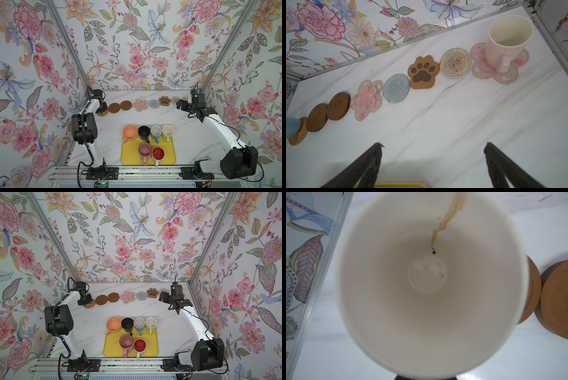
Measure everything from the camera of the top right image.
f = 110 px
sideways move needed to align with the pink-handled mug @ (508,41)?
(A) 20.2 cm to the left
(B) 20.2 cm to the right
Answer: B
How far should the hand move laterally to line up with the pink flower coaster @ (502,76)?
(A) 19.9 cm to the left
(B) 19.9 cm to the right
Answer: B
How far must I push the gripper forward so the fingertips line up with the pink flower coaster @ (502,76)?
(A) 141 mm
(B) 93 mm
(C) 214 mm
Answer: C
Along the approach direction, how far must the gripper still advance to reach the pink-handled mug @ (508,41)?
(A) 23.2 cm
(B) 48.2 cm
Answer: A
